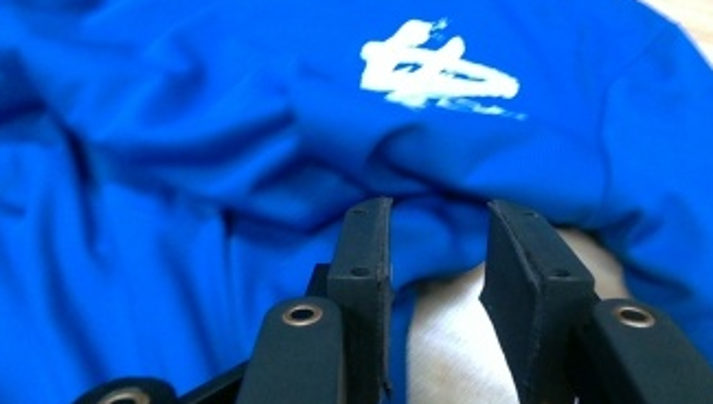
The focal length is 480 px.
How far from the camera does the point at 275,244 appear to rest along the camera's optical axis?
146 mm

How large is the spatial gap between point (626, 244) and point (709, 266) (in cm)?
2.1

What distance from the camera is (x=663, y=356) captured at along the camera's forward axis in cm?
5.7

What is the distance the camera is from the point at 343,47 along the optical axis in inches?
7.77

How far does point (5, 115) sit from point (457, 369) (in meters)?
0.18

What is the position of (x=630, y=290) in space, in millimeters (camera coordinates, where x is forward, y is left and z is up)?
(131, -80, -26)

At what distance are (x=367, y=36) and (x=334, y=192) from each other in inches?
3.31

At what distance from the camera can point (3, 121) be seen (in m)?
0.18

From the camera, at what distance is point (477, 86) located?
0.18m

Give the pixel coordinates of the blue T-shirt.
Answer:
(207, 163)

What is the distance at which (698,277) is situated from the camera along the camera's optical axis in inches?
4.71

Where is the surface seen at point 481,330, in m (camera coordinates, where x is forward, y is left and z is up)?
(0.134, -0.036, -0.037)

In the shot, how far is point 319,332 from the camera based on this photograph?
0.07 metres

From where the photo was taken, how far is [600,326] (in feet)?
0.21

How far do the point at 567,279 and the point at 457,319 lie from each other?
0.07 meters
